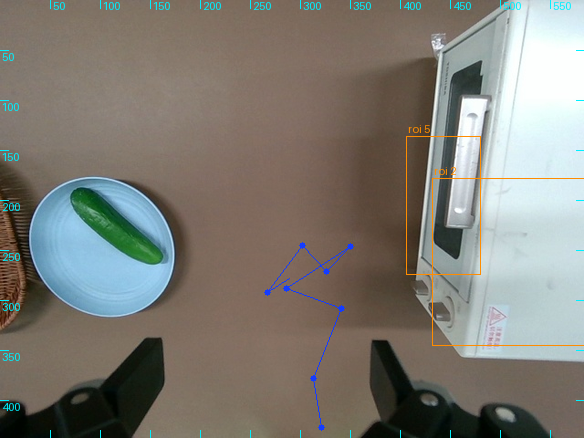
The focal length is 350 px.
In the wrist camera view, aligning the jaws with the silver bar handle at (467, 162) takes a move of eighteen centimetres to the right and nine centimetres up.
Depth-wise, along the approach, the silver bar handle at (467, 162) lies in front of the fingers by twenty-one centimetres.
